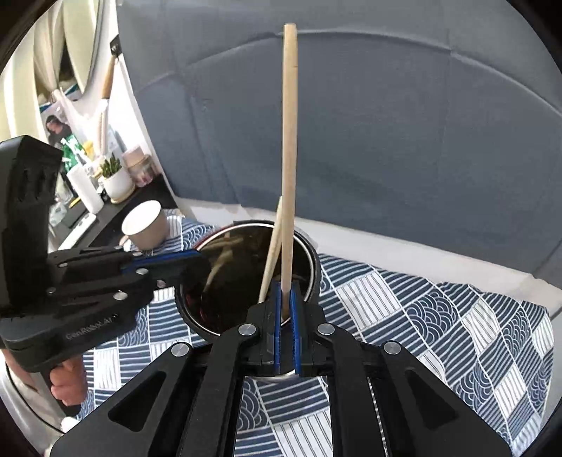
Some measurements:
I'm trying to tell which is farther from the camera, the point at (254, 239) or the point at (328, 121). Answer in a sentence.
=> The point at (328, 121) is farther.
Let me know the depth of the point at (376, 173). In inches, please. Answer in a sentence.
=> It's about 10.8 in away.
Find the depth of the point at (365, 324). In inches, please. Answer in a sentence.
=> It's roughly 10.2 in from the lens.
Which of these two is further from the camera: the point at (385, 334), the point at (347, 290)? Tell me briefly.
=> Looks like the point at (347, 290).
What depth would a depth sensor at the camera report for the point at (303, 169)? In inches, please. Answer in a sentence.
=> It's about 12.8 in away.
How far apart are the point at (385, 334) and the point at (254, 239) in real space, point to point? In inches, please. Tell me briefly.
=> 8.4 in or so.
